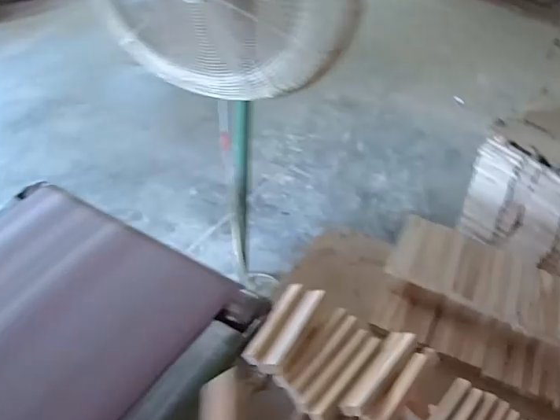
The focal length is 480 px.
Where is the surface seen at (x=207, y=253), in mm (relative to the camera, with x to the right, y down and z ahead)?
(-279, 164, 1849)

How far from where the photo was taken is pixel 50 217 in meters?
0.753

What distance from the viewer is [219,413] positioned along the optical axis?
0.998ft

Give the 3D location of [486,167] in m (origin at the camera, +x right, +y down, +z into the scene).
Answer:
(0.771, -0.184, 1.711)

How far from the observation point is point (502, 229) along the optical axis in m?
1.750

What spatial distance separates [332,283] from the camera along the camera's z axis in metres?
0.882

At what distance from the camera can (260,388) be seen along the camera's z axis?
602mm

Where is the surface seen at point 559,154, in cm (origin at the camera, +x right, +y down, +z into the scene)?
(107.1, -26.1, 165.3)

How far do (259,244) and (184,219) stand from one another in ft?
1.272

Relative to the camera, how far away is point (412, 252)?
760 mm

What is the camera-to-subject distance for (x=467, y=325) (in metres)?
0.813

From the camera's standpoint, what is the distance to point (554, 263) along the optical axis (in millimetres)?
1649

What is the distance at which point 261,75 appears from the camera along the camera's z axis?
85.3 centimetres

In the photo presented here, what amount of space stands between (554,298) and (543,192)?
1059 mm
